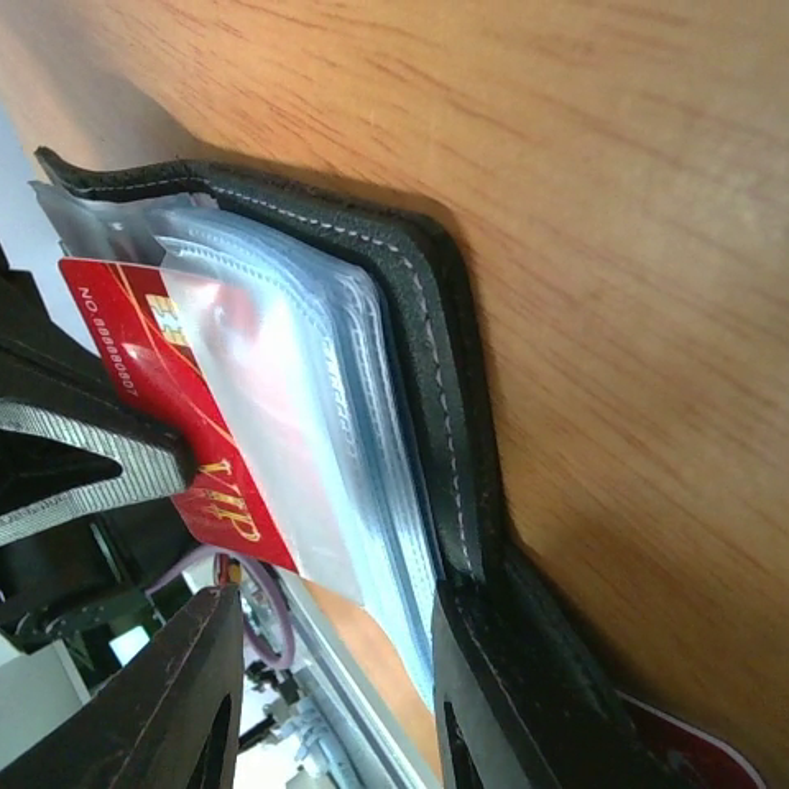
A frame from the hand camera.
Q: In the direction the gripper is pointing, would moving 90 mm take the fingertips beyond the red card @ x=196, y=395? (Y/N)
A: Y
Q: Can you tell me whether the cover @ x=446, y=413 is more than 60 mm from the gripper's fingertips in a straight line? (Y/N)
A: N
Q: Is the gripper positioned left of the red card @ x=196, y=395? (Y/N)
A: N
